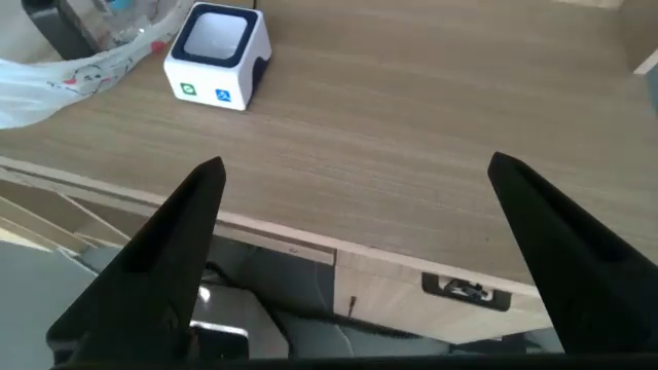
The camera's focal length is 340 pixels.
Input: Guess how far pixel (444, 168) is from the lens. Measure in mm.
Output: 402 mm
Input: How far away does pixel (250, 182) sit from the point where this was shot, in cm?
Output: 38.3 cm
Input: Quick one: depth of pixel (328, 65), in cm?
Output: 47.8 cm
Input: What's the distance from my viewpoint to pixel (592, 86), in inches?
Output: 18.7 in
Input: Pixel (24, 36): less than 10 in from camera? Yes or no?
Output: no
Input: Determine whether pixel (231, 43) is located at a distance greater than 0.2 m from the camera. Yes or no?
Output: yes
